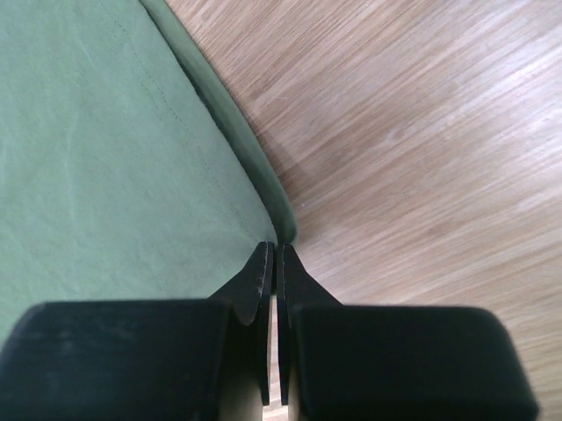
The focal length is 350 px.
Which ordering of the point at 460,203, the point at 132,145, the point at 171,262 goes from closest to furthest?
the point at 460,203
the point at 132,145
the point at 171,262

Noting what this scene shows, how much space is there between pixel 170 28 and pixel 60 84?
0.08 meters

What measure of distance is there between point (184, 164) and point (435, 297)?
14.1 cm

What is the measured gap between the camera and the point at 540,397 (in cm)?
16.2

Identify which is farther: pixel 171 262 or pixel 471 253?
pixel 171 262

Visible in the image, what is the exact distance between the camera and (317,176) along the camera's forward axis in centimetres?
15.9

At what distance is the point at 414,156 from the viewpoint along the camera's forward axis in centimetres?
14.3

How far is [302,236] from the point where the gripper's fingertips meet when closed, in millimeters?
27

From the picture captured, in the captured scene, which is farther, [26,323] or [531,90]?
[531,90]

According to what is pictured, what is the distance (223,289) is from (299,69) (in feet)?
0.33

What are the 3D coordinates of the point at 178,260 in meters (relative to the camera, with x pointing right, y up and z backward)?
(-0.062, -0.031, -0.206)

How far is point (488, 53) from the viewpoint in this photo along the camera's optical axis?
122 millimetres

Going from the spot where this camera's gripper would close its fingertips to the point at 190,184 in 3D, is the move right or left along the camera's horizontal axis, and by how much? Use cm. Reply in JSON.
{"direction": "left", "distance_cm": 4.6}

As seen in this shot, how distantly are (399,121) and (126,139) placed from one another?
141mm

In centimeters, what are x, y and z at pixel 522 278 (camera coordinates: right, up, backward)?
(10.3, -2.9, -14.5)

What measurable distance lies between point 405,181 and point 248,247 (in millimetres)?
87

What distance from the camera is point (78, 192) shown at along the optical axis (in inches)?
8.34

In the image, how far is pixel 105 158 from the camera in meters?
0.20

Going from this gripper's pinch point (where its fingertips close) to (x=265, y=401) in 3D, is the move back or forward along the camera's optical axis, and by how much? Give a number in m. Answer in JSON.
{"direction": "back", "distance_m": 0.062}

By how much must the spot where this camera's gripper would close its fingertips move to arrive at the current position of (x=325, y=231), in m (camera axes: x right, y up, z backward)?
(0.024, 0.007, -0.019)

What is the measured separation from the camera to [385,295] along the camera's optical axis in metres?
0.17

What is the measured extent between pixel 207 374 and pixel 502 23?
143 mm

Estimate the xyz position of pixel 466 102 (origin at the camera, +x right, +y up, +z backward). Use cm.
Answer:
(7.0, 4.1, -12.9)

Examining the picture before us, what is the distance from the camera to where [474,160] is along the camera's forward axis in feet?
0.45

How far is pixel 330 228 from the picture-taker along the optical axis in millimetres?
167

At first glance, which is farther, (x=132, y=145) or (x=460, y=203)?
(x=132, y=145)

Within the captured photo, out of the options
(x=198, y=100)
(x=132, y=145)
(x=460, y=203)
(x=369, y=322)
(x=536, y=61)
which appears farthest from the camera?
(x=132, y=145)
